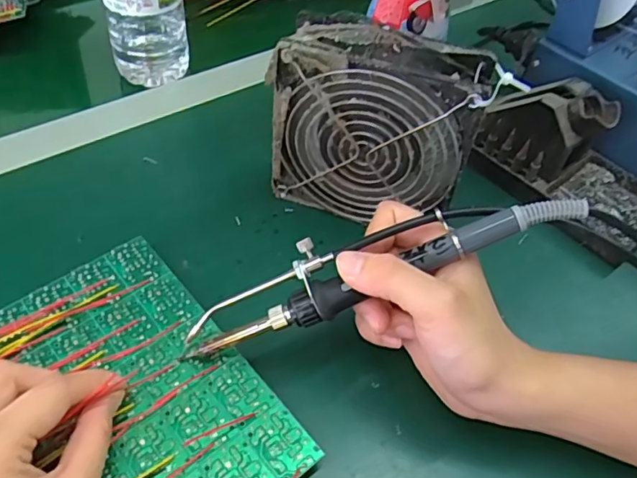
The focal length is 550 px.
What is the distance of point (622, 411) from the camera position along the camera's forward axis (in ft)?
0.840

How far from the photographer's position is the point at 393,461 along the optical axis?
28.2 centimetres

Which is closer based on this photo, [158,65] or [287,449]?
[287,449]

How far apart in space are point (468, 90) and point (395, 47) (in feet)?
0.162

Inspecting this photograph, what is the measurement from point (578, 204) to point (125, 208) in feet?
0.930

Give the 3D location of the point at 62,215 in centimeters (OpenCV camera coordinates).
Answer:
(-17.3, -1.6, 36.7)

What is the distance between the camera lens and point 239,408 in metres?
0.279

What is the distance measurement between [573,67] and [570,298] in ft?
0.552

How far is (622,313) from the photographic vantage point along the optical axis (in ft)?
1.187

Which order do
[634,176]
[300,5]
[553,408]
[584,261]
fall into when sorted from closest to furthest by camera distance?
[553,408] → [584,261] → [634,176] → [300,5]

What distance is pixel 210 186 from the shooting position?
1.305ft

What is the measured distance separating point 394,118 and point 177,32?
0.256 m

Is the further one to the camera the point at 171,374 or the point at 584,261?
the point at 584,261

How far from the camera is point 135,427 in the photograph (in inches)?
10.56

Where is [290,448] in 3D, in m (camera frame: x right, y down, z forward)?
(-0.014, 0.103, 0.268)

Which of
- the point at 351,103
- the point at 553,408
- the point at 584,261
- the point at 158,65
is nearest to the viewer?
the point at 553,408

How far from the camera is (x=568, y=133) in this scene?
1.239 ft

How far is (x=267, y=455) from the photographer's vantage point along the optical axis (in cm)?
26.5

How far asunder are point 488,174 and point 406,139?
0.120 metres

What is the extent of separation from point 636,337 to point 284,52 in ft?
0.930

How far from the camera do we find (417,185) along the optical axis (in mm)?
343

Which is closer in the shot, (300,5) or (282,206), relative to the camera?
(282,206)

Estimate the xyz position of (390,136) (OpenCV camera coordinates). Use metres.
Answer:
(0.042, -0.060, 0.325)
